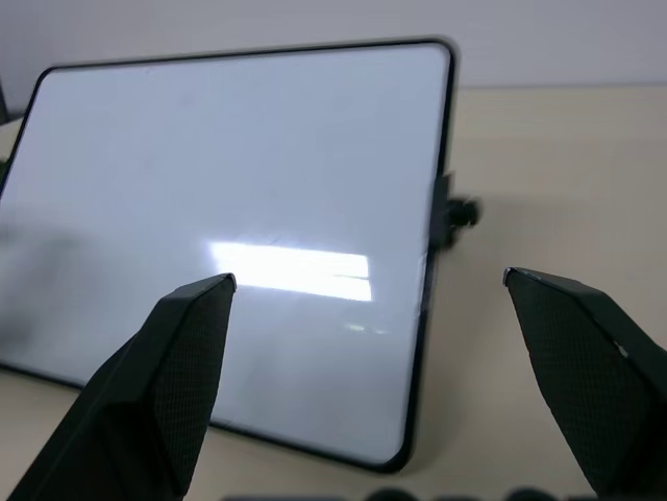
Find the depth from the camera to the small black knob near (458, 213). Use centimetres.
18.7 centimetres
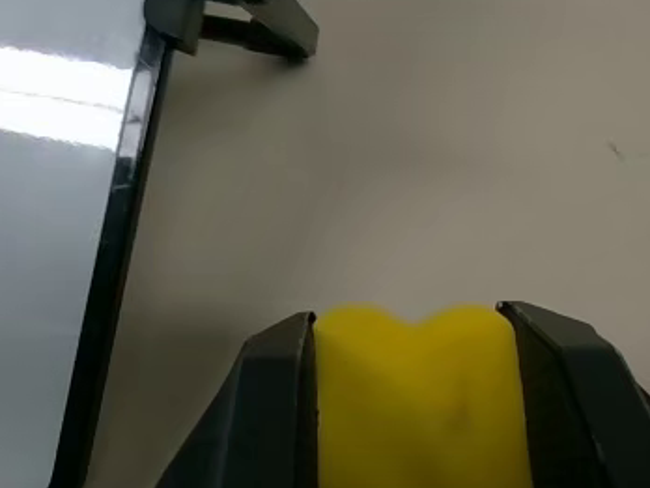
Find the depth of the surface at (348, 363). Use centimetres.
8.9 centimetres
